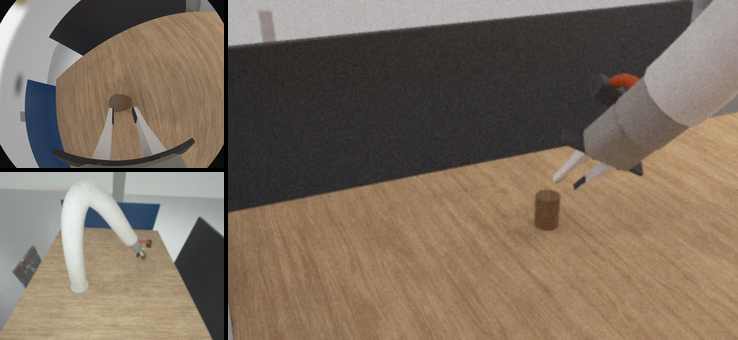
<question>How far off is the surface at (149, 51) from the surface at (173, 102)? Reply in plain English.</question>
<answer>Close to 11.7cm.</answer>
<question>How far into the scene is the cylinder seen at (120, 102), counting from the camera? Reply in plain English.</question>
<answer>It's about 12.3cm away.</answer>
<question>The surface at (105, 77) or the surface at (119, 109): which one is farther away from the camera? Reply in plain English.</question>
<answer>The surface at (105, 77).</answer>
<question>how far between the surface at (191, 85) and the surface at (129, 83)
Reply in plain English.</question>
<answer>That's roughly 13.3cm.</answer>
<question>Quick check: how far is the surface at (105, 77) from the cylinder seen at (120, 102)? Reply in plain English.</question>
<answer>Around 9.4cm, point to point.</answer>
